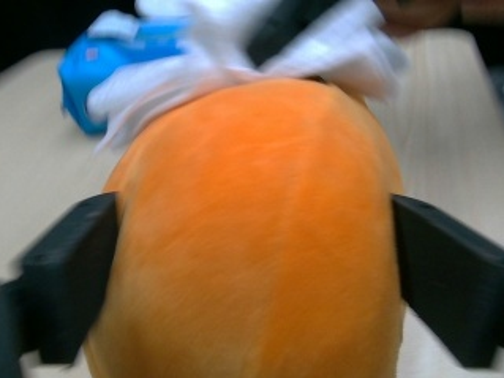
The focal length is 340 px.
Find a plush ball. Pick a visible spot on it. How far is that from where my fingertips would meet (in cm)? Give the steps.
Where the fingertips would meet: at (248, 212), depth ~ 11.4 cm
Plush ball: at (253, 294), depth ~ 6.1 cm
Ahead = object depth - fingertip depth = 6.1 - 11.4 = -5.3 cm
Right of the fingertips ~ -0.4 cm
Down from the fingertips ~ 1.1 cm
Distance = sqrt(ahead**2 + right**2 + down**2) = sqrt((-5.3)**2 + (-0.4)**2 + 1.1**2) = 5.4 cm
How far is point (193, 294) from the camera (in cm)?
6.2
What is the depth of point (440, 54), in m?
0.331
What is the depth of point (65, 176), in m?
0.293
